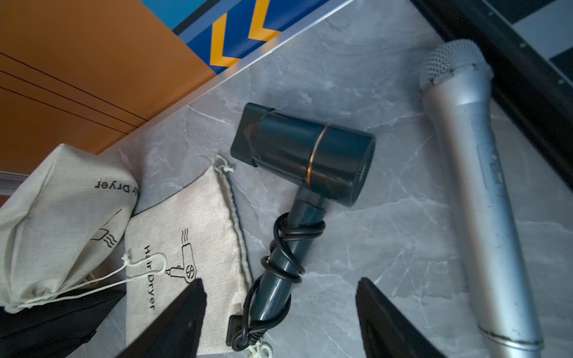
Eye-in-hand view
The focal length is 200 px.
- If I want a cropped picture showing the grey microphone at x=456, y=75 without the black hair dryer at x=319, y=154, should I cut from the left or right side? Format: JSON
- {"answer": "left"}
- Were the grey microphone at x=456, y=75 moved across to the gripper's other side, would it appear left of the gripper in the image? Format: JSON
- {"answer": "yes"}
